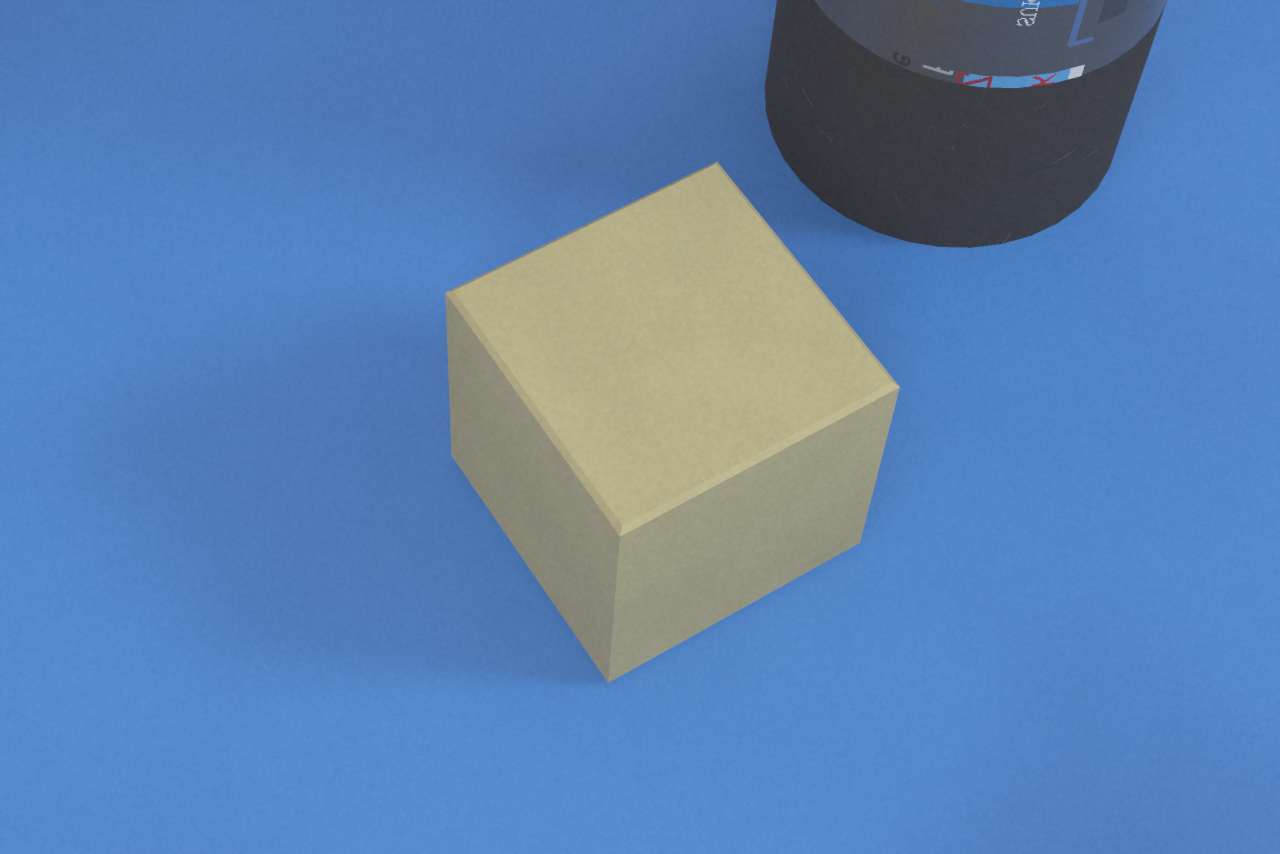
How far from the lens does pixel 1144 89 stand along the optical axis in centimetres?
40.7

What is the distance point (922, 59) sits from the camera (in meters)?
0.351

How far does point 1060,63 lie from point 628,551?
102mm

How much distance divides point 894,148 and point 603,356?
75 mm

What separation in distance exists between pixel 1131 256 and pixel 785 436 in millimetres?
100

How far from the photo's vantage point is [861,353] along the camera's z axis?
32.1cm

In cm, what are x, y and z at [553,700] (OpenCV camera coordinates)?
(-1.2, 3.9, 34.1)

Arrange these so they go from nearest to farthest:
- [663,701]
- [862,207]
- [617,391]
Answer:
[617,391]
[663,701]
[862,207]

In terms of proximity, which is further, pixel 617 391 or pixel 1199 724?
pixel 1199 724

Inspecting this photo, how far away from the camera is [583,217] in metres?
0.387

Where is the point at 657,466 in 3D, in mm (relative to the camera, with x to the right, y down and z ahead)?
(2, 5, 311)

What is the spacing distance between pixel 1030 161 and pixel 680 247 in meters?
0.070

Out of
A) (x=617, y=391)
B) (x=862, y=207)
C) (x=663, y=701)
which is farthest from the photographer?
(x=862, y=207)

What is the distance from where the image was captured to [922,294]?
1.252 feet

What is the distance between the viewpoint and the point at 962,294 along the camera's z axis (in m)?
0.382

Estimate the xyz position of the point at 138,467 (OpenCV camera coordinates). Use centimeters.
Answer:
(-7.5, 0.6, 35.8)

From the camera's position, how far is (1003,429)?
0.369 m

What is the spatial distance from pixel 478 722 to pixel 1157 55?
6.69 inches

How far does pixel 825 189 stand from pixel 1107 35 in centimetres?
5.7

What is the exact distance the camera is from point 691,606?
13.29 inches

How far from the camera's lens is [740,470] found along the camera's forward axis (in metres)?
0.312

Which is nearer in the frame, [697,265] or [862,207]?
[697,265]
